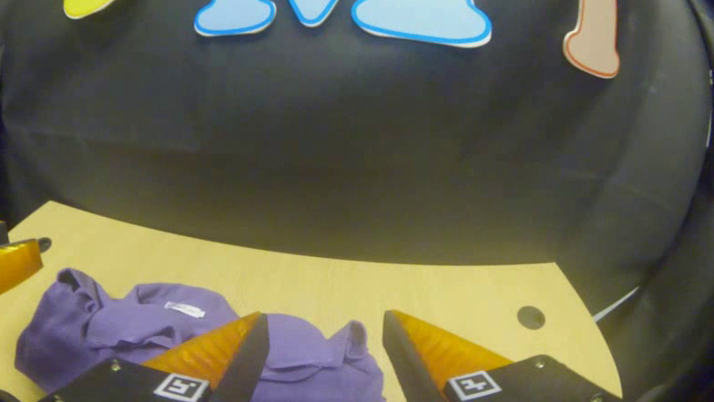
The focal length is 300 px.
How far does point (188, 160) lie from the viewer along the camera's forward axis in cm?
37.8

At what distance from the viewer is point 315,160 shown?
373mm

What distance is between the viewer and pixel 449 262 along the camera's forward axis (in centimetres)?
48.6

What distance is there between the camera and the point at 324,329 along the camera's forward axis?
1.128 feet

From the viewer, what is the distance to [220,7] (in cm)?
26.6

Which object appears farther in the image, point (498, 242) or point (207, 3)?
point (498, 242)

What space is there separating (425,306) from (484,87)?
346mm

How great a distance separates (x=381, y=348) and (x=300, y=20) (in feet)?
1.50

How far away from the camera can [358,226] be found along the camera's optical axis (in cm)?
43.7

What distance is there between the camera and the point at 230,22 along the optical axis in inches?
10.86

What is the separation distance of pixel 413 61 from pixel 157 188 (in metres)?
0.44

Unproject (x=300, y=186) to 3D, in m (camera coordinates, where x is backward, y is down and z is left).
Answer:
(-0.396, -0.022, 0.077)

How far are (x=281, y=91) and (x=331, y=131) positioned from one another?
83 mm

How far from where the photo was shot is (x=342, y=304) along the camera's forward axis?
38.8cm

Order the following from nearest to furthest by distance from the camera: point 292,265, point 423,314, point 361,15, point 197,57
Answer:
point 361,15, point 197,57, point 423,314, point 292,265

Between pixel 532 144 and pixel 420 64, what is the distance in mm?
207

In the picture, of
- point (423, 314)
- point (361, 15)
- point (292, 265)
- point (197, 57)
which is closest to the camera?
point (361, 15)

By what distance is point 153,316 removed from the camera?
0.894ft

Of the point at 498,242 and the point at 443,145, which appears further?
the point at 498,242

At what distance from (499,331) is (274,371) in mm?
313

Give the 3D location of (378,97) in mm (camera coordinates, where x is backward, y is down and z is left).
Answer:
(-323, -135, -27)

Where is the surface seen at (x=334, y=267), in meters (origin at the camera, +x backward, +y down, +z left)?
(-0.453, 0.120, 0.034)

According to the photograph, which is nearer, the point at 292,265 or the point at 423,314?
the point at 423,314
